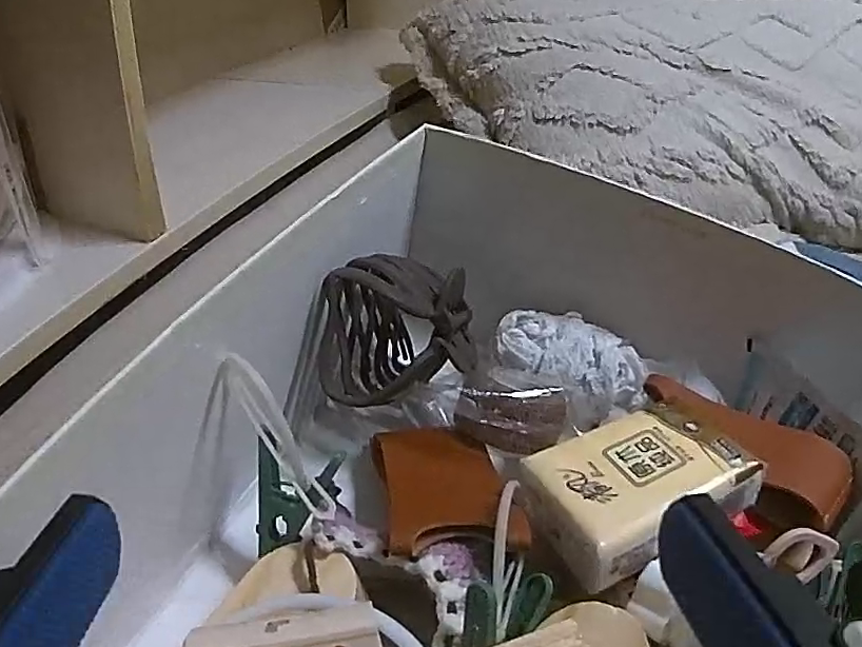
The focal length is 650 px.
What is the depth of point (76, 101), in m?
0.380
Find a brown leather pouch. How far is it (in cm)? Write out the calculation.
Position in the image: (439, 475)
Opposite edges: (386, 496), (498, 476)
Size in the image = √((498 − 386)² + (496 − 476)²) = 114 px
Actual size ≈ 4.3 cm
Depth = focal length × actual size / size in the image = 650 × 4.3 / 114 = 24.5 cm
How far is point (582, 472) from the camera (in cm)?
20.8
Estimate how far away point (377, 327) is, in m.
0.257
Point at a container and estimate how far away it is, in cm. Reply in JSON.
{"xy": [550, 237], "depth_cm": 30.5}
